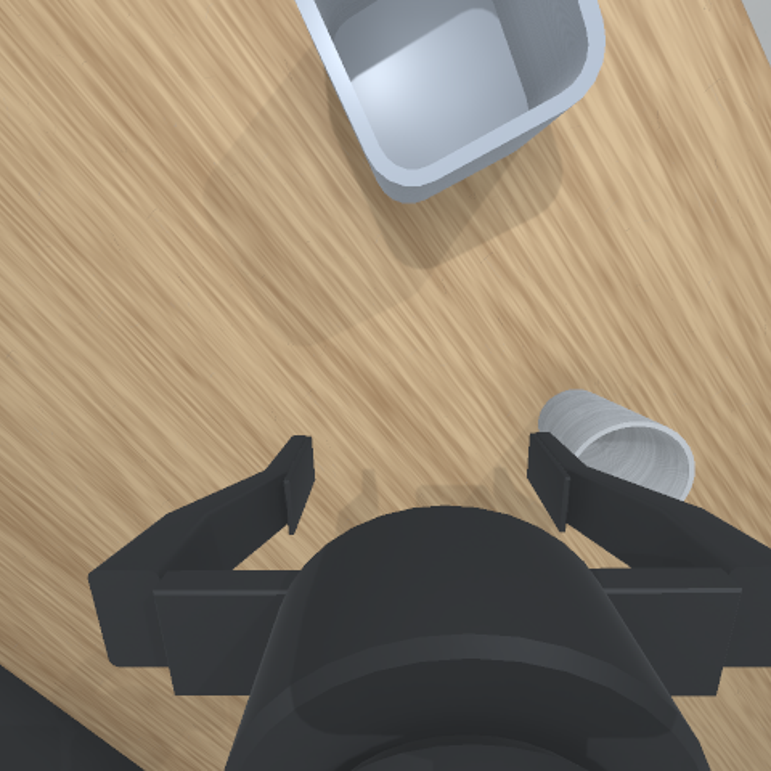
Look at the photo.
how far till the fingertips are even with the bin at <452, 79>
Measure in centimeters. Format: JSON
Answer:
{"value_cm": 15.4}
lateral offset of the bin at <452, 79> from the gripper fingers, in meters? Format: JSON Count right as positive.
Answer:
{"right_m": 0.023}
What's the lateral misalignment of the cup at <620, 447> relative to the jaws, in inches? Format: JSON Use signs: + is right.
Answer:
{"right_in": 5.7}
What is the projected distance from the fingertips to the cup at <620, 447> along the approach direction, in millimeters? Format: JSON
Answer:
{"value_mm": 138}
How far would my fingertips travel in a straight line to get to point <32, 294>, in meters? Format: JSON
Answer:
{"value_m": 0.314}
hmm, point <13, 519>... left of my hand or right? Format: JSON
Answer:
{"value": "left"}
